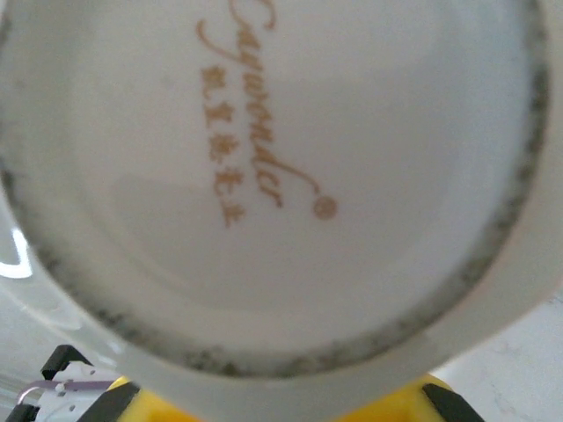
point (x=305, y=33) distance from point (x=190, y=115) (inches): 1.0
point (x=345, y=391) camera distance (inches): 2.3
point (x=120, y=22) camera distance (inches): 2.4
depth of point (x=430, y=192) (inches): 2.5
